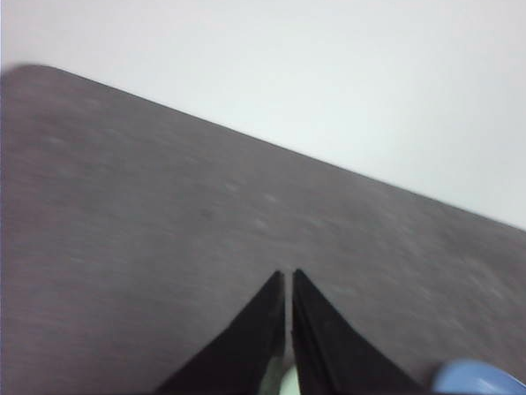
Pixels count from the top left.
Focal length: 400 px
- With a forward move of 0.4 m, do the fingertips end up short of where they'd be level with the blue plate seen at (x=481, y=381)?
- no
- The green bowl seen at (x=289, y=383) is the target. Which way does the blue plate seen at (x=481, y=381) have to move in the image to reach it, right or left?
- left
